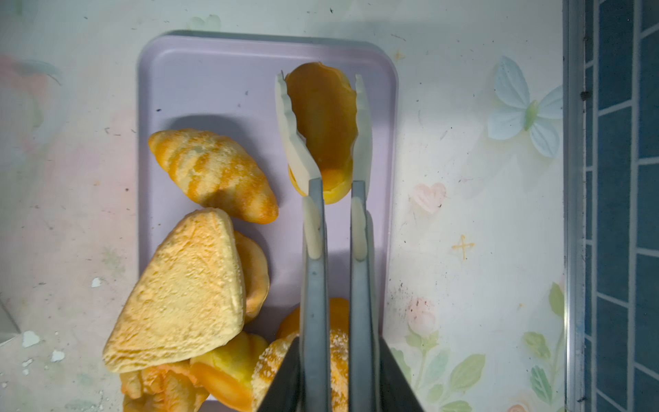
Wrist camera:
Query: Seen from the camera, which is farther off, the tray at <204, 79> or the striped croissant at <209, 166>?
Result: tray
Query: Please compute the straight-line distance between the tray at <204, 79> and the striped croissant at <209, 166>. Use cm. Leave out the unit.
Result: 10.7
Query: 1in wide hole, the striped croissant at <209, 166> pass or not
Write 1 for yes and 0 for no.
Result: 0
